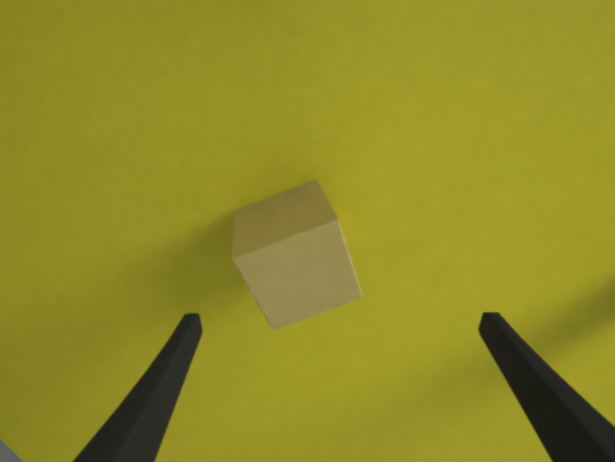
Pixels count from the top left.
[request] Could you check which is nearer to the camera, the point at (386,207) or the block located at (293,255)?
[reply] the block located at (293,255)
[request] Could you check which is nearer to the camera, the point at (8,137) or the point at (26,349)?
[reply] the point at (8,137)
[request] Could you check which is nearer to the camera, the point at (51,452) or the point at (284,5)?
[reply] the point at (284,5)
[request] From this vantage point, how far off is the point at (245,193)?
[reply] about 6.5 in
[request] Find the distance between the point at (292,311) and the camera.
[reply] about 5.9 in
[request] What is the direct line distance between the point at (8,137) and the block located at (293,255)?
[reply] about 5.1 in
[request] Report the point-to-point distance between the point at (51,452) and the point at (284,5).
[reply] about 13.1 in
